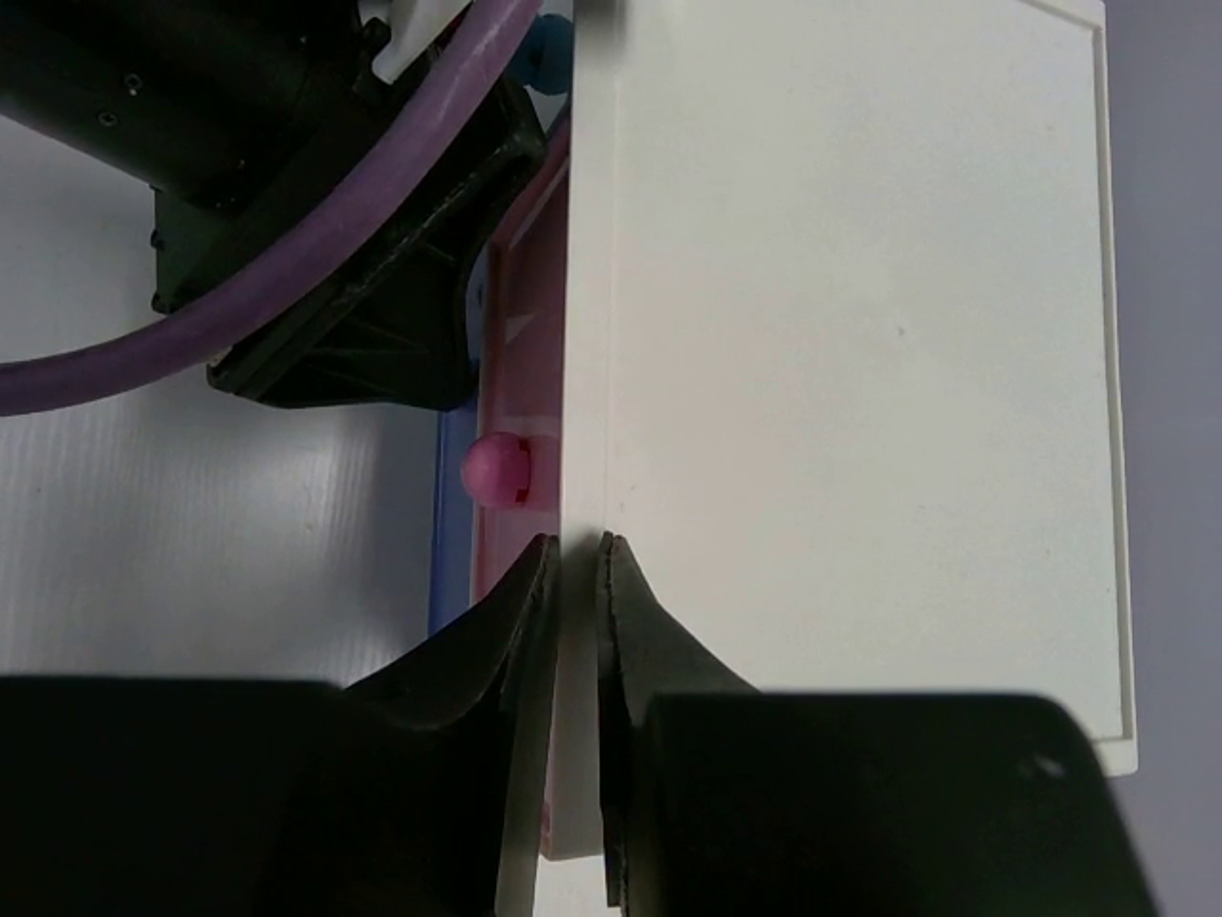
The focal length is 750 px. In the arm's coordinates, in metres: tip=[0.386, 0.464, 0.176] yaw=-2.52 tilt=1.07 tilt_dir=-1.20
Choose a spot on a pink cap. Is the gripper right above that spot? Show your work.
Pink cap: pixel (499, 457)
Going straight down, the gripper lands at: (579, 553)
Error right in the picture: about -0.009 m
Error up in the picture: about 0.022 m
Picture right, in the arm's axes = (cos(yaw), sin(yaw)) = (cos(-2.52), sin(-2.52)) = (-0.813, -0.582)
Picture up, in the arm's axes = (-sin(yaw), cos(yaw)) = (0.582, -0.813)
Move = error right * picture right + error up * picture up = -0.009 * (-0.813, -0.582) + 0.022 * (0.582, -0.813) = (0.020, -0.013) m
New position = tip + move = (0.386, 0.464) + (0.020, -0.013) = (0.406, 0.451) m
Length of the move = sqrt(0.020^2 + (-0.013)^2) = 0.024 m
Lined up (within 0.02 m)? 0.024 >= 0.02, so no
